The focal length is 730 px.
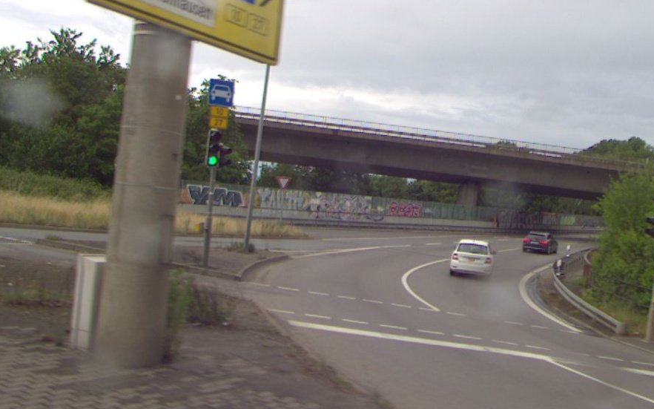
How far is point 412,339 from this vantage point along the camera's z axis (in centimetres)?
1172

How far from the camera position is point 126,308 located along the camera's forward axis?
6452 millimetres

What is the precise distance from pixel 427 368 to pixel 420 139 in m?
70.5

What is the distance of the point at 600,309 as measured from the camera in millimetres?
21676

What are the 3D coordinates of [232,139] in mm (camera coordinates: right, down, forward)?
(-7639, -5020, 60597)

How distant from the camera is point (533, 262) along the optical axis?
4097 centimetres

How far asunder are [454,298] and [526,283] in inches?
379

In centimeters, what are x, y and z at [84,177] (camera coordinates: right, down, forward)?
(-1468, -155, 4548)

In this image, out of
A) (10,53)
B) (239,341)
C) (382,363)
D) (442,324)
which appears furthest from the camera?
(10,53)

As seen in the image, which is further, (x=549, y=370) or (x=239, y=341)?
(x=549, y=370)

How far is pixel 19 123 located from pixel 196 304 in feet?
145

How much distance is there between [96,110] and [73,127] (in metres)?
2.78

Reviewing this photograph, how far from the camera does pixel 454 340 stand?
1247cm

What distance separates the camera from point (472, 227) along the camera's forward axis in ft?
250

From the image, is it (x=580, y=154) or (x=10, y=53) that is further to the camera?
(x=580, y=154)

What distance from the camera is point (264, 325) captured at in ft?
32.5

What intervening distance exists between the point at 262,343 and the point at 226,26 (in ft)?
11.5

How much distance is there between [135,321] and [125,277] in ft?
1.22

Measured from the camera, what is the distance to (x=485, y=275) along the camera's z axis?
28.4 meters

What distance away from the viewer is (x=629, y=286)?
22.1m

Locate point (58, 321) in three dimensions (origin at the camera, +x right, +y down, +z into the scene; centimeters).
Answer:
(-289, 123, 806)

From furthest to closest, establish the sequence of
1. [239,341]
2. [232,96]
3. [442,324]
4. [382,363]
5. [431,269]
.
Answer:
[431,269] → [232,96] → [442,324] → [382,363] → [239,341]
